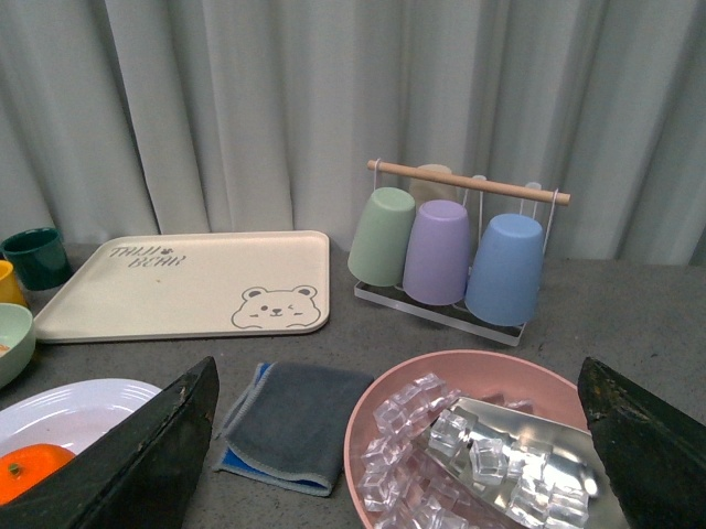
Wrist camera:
Which half of the frame is the better place to drop a tool that must not touch the part of the plate located at (70, 416), right or left?
Right.

With columns numbered from the left edge, is the column shift that would bring the orange located at (30, 463) to the centre positive or negative?
Positive.

